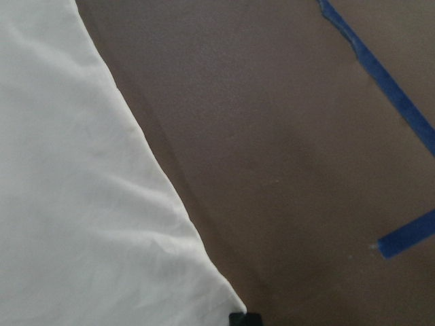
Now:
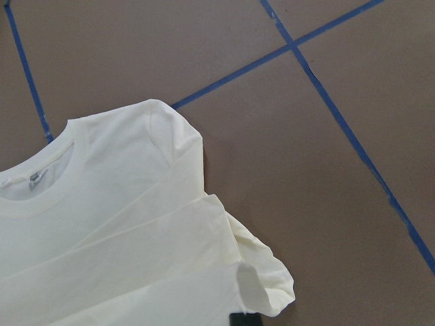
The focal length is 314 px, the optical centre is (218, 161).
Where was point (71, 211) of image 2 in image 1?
out of view
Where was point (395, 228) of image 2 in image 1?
[334, 51]
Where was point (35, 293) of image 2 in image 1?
out of view
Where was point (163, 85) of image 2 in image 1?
out of view
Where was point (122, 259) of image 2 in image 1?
out of view
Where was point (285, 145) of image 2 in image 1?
out of view
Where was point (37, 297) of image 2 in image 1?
out of view
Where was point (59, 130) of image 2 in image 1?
out of view
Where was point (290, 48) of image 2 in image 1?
out of view
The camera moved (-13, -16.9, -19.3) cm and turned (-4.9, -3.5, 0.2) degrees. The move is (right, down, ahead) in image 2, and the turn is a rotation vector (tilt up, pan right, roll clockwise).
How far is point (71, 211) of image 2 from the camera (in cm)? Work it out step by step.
In image 1: out of view, so can't triangulate
Estimated depth ≈ 43.6 cm
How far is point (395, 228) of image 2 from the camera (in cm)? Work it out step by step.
In image 1: (334, 51)
Lens distortion: small
Without the rotation = (334, 51) rotated by (4.9, 3.5, -0.2) degrees = (360, 16)
Shift in y = 16 - 228 = -212 px
Pixels from centre = 16 - 161 = -145 px
Depth = (focal length × move down - pixels from centre × move ahead) / shift = (314 × (-16.9) - (-145) × (-19.3)) / (-212) = (-5306.6 - 2798.5) / (-212) = -8105.1 / (-212) = 38.2 cm
